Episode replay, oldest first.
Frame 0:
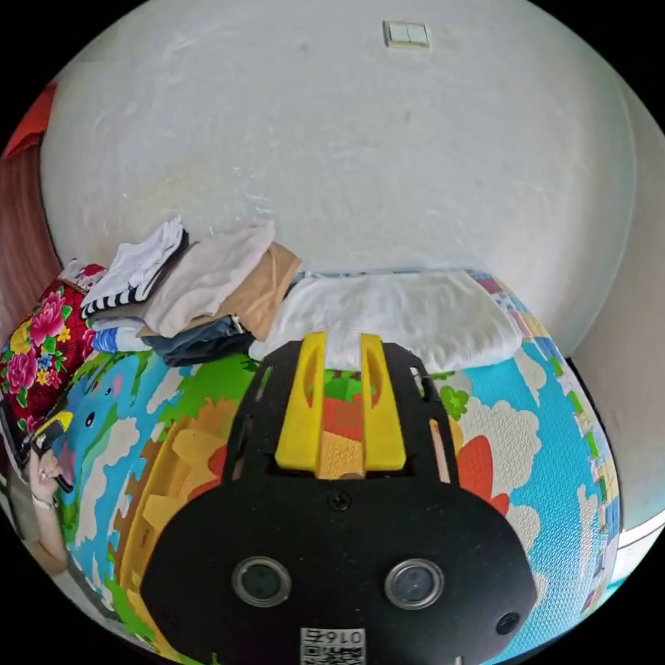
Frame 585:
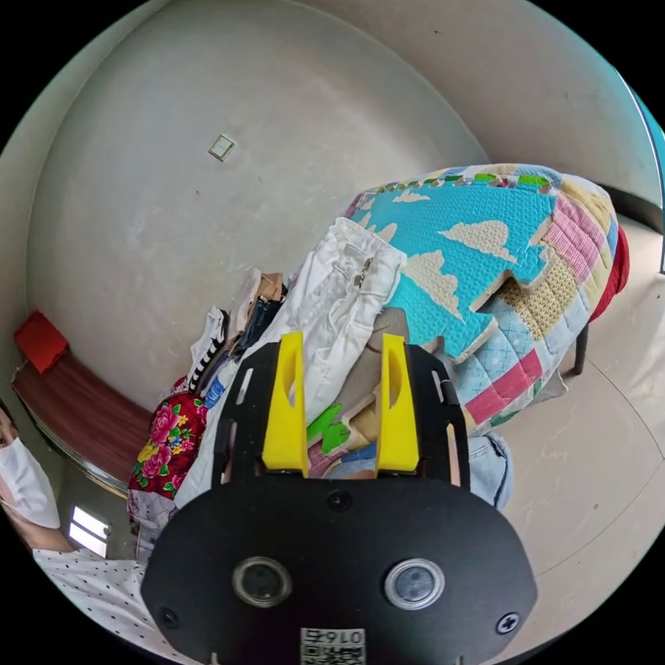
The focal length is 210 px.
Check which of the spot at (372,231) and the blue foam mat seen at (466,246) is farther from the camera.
spot at (372,231)
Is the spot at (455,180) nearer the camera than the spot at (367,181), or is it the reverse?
spot at (455,180)
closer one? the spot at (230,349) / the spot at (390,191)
spot at (390,191)
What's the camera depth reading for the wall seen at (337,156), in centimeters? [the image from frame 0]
49.4
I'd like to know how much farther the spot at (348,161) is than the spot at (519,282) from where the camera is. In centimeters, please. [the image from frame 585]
92.1
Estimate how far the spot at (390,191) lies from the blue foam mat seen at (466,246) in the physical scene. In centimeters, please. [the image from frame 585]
55.4
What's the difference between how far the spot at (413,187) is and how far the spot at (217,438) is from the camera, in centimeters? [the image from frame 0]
16.7
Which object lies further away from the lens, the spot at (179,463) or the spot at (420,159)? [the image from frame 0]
spot at (420,159)
